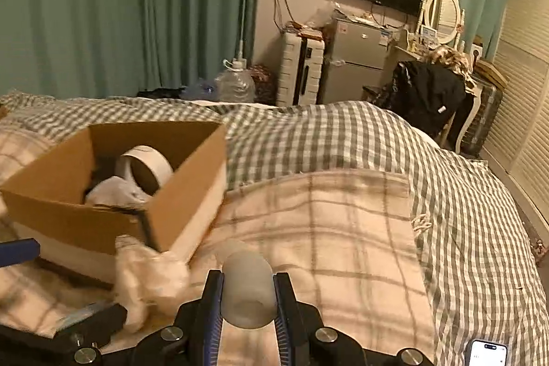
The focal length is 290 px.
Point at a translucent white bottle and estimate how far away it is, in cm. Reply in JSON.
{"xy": [248, 293], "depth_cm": 10.1}
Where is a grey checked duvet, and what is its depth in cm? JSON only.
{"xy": [457, 196], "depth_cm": 38.2}
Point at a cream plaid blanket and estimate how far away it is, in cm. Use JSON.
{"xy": [318, 229], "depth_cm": 27.9}
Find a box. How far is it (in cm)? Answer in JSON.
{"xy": [137, 192], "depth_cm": 31.0}
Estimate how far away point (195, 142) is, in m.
0.35
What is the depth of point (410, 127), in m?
0.46
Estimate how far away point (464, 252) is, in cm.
33.5
